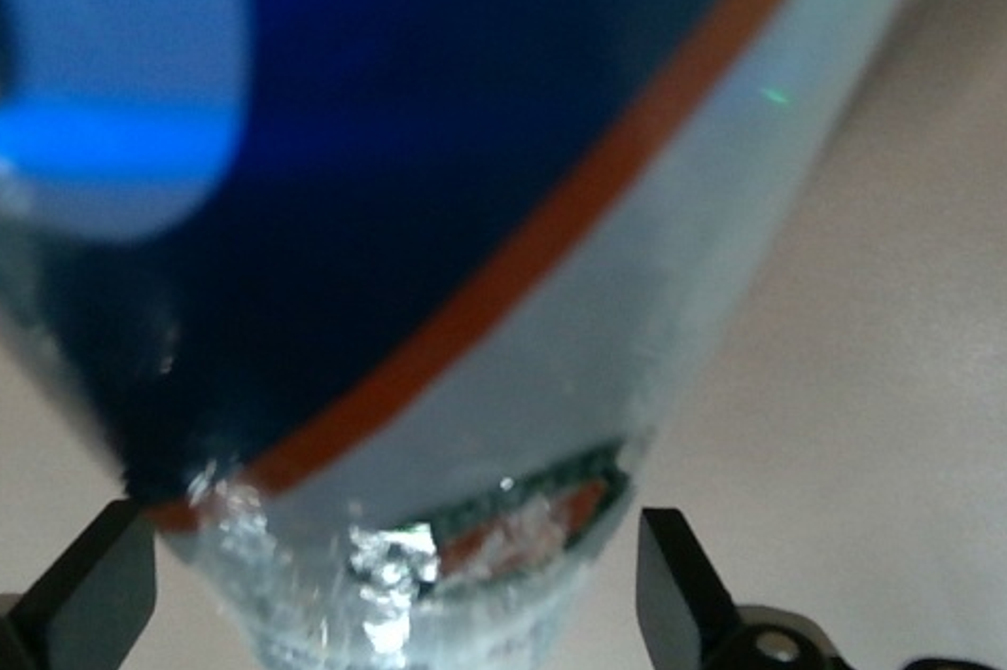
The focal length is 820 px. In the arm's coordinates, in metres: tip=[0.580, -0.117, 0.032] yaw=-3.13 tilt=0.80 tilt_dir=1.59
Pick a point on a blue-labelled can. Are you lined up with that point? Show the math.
Blue-labelled can: at (465, 151)
Where the gripper would land if lowered straight down: (401, 396)
Gap right in the picture ≈ 0.015 m
Gap up in the picture ≈ 0.072 m
Picture right, in the arm's axes = (cos(yaw), sin(yaw)) = (cos(-3.13), sin(-3.13)) = (-1.000, -0.012)
Picture up, in the arm's axes = (-sin(yaw), cos(yaw)) = (0.012, -1.000)
Move = gap right * picture right + gap up * picture up = 0.015 * (-1.000, -0.012) + 0.072 * (0.012, -1.000) = (-0.014, -0.072) m
Target = tip + move = (0.580, -0.117) + (-0.014, -0.072) = (0.566, -0.189) m
Length of the move = sqrt((-0.014)^2 + (-0.072)^2) = 0.073 m
Lined up (within 0.02 m)? 0.073 >= 0.02, so no
